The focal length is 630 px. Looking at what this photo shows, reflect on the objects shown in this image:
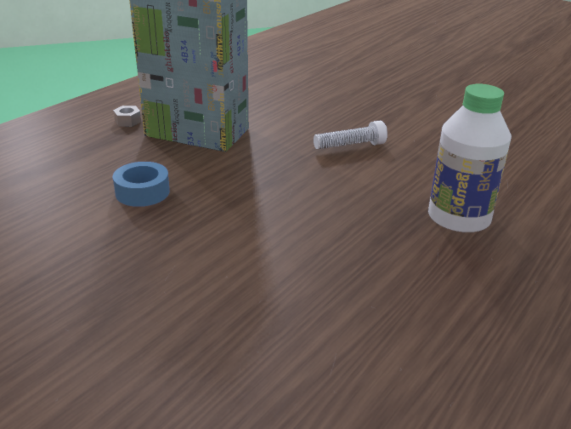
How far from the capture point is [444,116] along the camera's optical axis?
0.746 m

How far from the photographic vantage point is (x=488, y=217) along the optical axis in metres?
0.543

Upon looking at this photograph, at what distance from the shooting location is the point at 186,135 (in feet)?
2.179

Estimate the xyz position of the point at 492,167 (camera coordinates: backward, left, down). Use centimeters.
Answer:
(-51.1, -16.8, -3.8)

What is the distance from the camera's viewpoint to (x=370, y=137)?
2.191 feet

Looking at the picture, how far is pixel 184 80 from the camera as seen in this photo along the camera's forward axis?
630mm

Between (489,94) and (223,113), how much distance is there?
26.2cm

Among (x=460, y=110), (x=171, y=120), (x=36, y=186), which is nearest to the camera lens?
(x=460, y=110)

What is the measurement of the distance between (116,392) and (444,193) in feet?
1.005

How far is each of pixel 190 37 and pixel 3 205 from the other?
22.9 centimetres

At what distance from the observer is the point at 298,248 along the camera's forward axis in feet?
1.703

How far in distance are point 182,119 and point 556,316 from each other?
0.401 m

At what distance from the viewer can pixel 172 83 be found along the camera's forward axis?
2.092ft

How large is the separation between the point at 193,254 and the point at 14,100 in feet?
7.066

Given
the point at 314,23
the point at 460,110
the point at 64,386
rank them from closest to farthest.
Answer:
the point at 64,386
the point at 460,110
the point at 314,23

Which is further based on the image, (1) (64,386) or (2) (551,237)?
(2) (551,237)

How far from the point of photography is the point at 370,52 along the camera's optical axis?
933 mm

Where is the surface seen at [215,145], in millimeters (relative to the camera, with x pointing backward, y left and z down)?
(-657, 73, -72)

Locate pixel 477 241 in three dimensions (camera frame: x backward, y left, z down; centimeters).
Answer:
(-53.2, -16.2, 2.3)

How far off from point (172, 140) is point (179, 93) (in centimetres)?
5.6

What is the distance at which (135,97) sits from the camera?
2.534 ft

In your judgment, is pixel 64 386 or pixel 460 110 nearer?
pixel 64 386

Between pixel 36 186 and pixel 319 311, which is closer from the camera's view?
pixel 319 311
